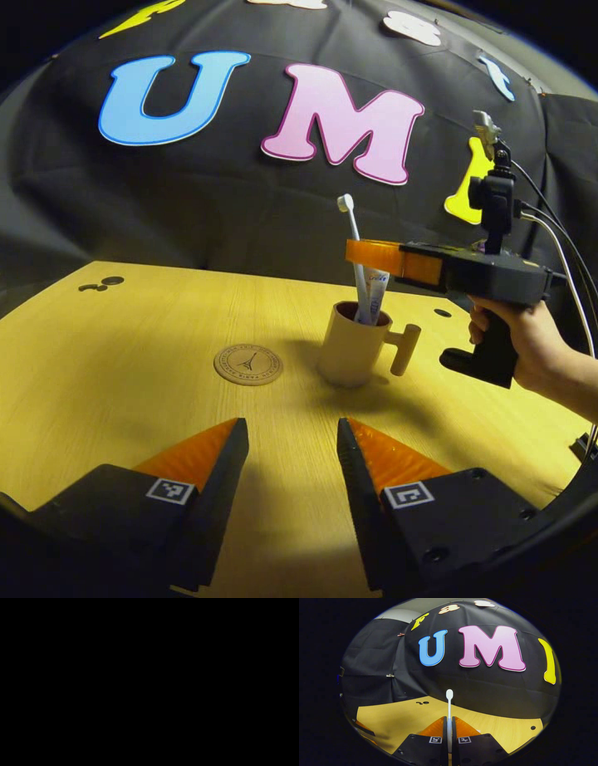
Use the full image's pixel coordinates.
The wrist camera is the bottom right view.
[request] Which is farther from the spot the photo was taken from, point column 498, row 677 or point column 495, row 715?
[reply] point column 495, row 715
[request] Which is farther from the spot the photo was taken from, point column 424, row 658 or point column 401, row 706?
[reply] point column 424, row 658
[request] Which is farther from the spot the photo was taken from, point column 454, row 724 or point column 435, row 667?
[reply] point column 435, row 667
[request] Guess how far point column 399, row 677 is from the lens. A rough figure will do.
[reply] 75 cm
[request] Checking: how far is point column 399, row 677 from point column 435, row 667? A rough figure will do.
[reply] 54 cm
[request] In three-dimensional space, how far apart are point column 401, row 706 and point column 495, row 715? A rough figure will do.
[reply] 65 cm
